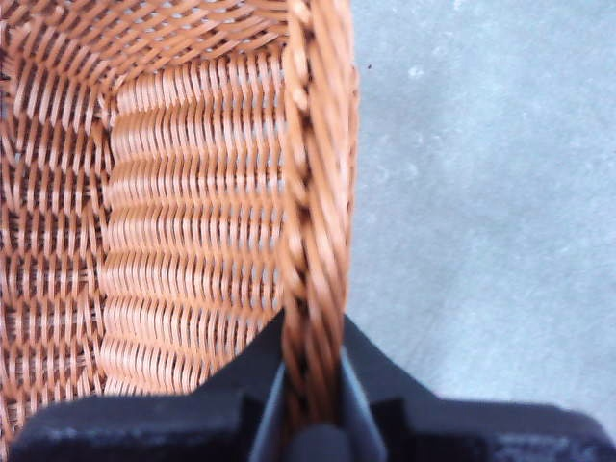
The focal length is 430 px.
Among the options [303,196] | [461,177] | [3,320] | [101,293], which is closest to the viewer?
[303,196]

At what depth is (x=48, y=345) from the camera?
0.233 m

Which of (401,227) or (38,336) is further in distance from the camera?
(401,227)

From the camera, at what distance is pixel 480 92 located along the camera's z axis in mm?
375

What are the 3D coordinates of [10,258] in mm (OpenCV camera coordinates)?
(-161, 15, 229)

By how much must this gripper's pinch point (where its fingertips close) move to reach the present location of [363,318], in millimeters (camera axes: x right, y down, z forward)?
(36, 40, 190)

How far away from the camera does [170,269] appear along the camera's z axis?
0.752 ft

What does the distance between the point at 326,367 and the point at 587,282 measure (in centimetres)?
32.8

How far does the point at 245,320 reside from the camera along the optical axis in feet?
0.679

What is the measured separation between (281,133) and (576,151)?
290 mm

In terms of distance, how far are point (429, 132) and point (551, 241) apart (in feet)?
0.428

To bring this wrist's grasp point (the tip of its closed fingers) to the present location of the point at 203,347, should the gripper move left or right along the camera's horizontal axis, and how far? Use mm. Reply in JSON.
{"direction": "left", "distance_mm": 55}

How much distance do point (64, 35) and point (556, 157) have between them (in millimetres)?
362

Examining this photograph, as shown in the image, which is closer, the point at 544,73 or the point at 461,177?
the point at 461,177

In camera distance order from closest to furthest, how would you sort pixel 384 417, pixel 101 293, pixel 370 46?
pixel 384 417 → pixel 101 293 → pixel 370 46

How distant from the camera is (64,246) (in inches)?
9.69

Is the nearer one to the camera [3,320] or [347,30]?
[347,30]

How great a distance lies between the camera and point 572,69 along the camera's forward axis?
0.386m

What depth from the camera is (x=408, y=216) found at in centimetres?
34.3

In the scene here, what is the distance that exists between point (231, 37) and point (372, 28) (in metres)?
0.205

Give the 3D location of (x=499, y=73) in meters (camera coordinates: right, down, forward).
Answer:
(0.160, -0.136, 0.381)

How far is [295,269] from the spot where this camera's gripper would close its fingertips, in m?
0.048

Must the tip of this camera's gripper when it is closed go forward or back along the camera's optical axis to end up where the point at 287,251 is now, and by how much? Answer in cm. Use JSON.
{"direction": "back", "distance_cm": 4.3}

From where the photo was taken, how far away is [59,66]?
0.784 ft

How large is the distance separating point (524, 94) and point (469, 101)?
50 mm

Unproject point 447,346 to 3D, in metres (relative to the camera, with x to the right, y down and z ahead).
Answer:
(0.097, 0.087, 0.323)

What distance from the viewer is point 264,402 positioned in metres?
0.071
